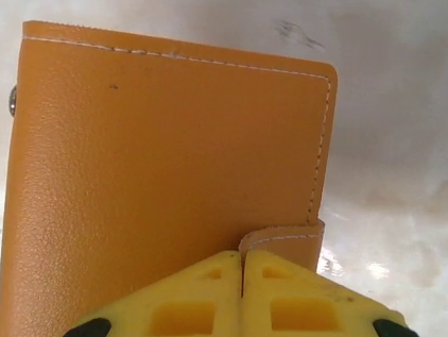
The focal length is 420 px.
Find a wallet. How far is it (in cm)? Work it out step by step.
Location: (164, 153)
Edge pixels: (7, 192), (321, 221)
Size in the image = √((321 - 7)² + (221 - 192)²) = 315 px
Real size ≈ 7.2 cm
Depth = focal length × real size / size in the image = 420 × 7.2 / 315 = 9.6 cm
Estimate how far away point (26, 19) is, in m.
0.145
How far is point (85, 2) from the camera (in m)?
0.143
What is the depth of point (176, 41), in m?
0.090
